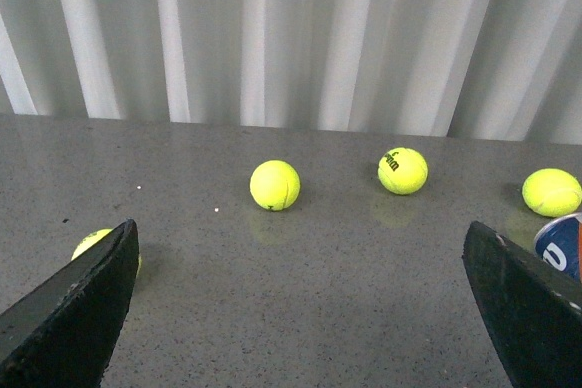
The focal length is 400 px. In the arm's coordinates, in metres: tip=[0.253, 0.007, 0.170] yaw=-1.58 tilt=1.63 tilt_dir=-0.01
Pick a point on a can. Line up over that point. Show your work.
Can: pixel (558, 240)
Where the gripper would land: below the image
Offset right in the image ≈ 0.291 m
Offset up in the image ≈ 0.230 m
Image right, in the arm's axes = (cos(yaw), sin(yaw)) = (cos(-1.58), sin(-1.58)) = (-0.009, -1.000)
Image up, in the arm's axes = (-sin(yaw), cos(yaw)) = (1.000, -0.009)
Move = offset right × image right + offset up × image up = 0.291 × (-0.009, -1.000) + 0.230 × (1.000, -0.009) = (0.227, -0.293) m
Goal = tip + move = (0.253, 0.007) + (0.227, -0.293) = (0.480, -0.286) m
Length of the move = √(0.227² + (-0.293)²) = 0.371 m
Lined up before moving (within 0.02 m)? 0.371 ≥ 0.02, so no
